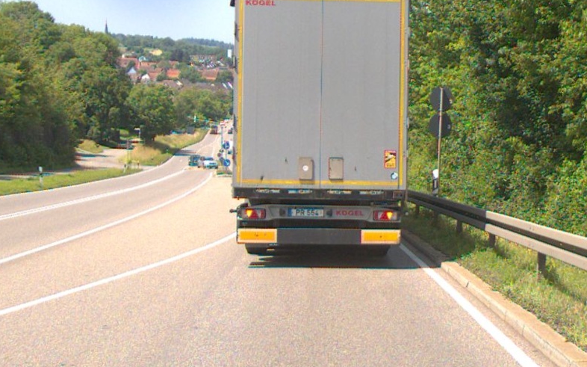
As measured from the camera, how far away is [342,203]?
20.9 meters

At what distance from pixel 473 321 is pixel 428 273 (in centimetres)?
524

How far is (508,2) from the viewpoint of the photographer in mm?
29686

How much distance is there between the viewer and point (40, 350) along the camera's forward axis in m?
9.79

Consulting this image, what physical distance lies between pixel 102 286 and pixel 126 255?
4603 mm

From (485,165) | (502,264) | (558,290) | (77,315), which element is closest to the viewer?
(77,315)

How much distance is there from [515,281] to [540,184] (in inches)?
587

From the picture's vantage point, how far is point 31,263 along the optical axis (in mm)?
17827

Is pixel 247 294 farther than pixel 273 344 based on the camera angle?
Yes

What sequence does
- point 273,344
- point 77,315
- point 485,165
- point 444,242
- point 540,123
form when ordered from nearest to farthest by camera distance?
point 273,344, point 77,315, point 444,242, point 540,123, point 485,165

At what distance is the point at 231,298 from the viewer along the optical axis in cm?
1366

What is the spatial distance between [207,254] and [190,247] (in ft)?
5.51

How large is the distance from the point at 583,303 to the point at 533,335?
1.44 metres

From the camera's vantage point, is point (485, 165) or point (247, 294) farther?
point (485, 165)

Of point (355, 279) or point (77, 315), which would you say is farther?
point (355, 279)

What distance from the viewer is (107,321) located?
1162cm

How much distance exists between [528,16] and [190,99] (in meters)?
11.1

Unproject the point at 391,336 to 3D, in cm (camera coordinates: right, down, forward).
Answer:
(88, 130, 1073)

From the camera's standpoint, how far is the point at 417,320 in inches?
463

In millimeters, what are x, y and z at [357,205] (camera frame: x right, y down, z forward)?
(1074, 339, 20100)

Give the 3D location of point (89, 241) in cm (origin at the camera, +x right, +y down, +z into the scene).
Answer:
(-375, 101, 2259)

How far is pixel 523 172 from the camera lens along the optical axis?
29.2 meters

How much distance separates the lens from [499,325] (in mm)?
11406
